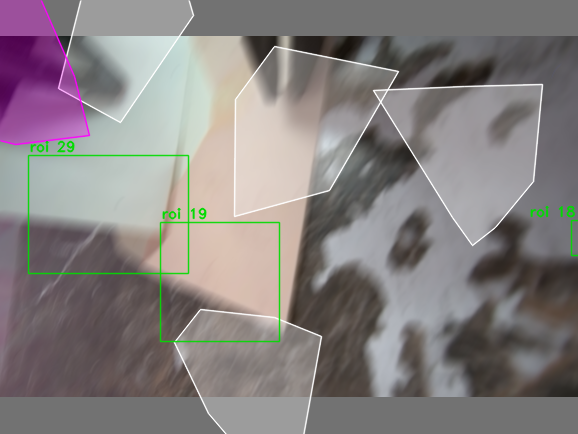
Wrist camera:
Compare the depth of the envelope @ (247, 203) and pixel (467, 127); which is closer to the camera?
pixel (467, 127)

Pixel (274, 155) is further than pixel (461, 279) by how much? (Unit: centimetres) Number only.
4.2

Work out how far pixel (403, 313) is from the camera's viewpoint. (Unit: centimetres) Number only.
6.6

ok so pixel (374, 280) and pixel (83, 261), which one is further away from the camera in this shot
pixel (83, 261)

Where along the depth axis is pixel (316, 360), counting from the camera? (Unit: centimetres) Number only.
7.9

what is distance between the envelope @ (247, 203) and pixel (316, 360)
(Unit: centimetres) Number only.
6.0

